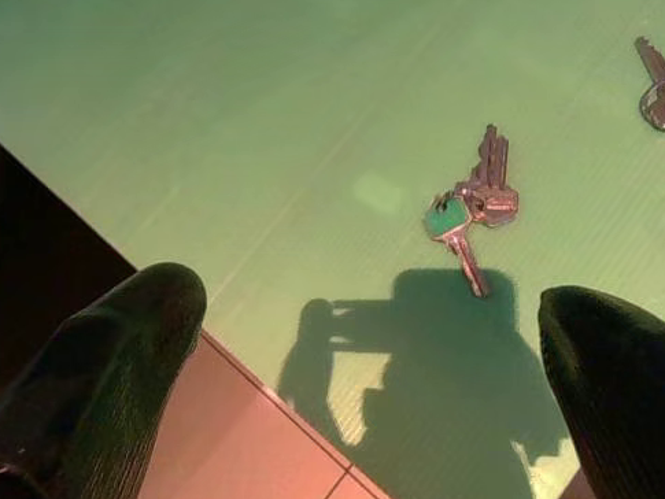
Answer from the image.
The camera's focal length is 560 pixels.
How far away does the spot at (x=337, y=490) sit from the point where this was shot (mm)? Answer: 760
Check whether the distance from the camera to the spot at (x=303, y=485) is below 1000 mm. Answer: Yes
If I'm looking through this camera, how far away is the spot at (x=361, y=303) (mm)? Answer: 235
